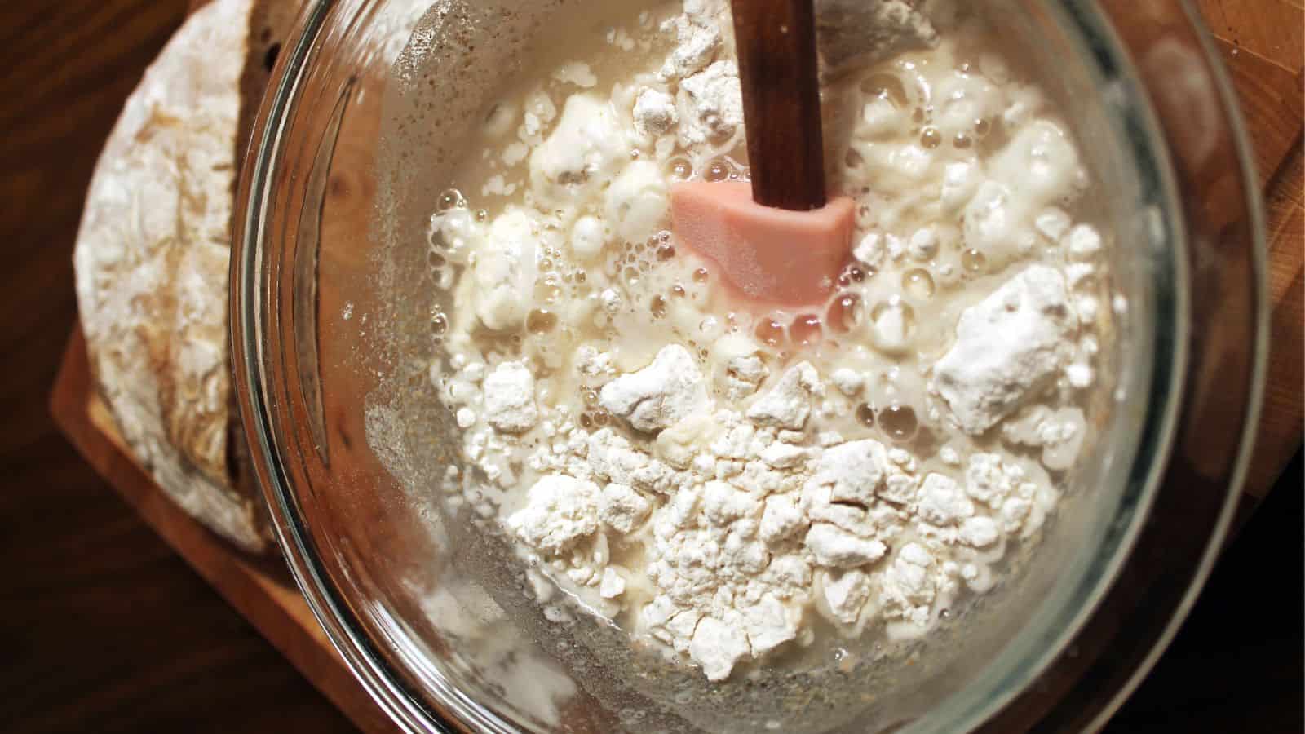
[request] How much is the distance from the white flour lump located at 1006,347 to the surface at 305,386? No need to be exact.
[reply] 204 mm
[request] Does the surface at 757,56 lie farther from the camera than the surface at 305,386? Answer yes or no.
[reply] No
[request] Determine the distance from the surface at 590,562 to the surface at 757,56. No need to be exact.
[reply] 149 mm
[request] In terms of distance from the camera, does the surface at 590,562 exceed the white flour lump located at 1006,347? Answer yes or no.
[reply] Yes
[request] How much distance separates the camera from the surface at 838,45? No need to be exact.
[reply] 374 mm
